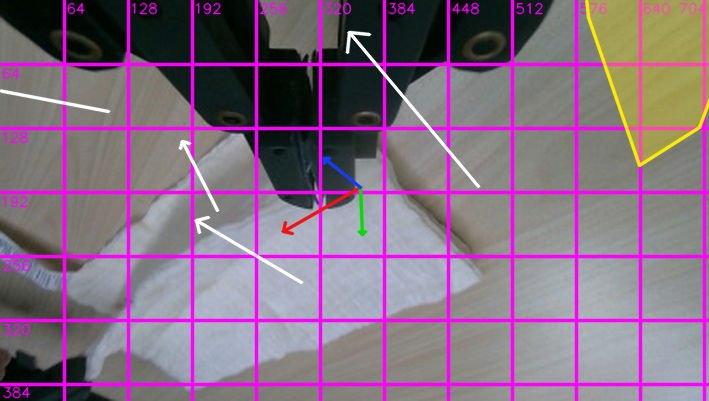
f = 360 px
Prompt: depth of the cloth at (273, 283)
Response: 22.5 centimetres

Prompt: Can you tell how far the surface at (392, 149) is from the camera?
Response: 15.6 centimetres

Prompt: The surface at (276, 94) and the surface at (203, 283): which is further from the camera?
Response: the surface at (203, 283)

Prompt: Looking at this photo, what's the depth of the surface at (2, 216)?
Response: 24.3 centimetres

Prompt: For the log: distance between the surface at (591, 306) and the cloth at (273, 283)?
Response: 17.9 centimetres

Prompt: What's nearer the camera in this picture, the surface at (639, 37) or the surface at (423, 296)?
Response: the surface at (639, 37)

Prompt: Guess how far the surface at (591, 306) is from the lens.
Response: 19.1 centimetres

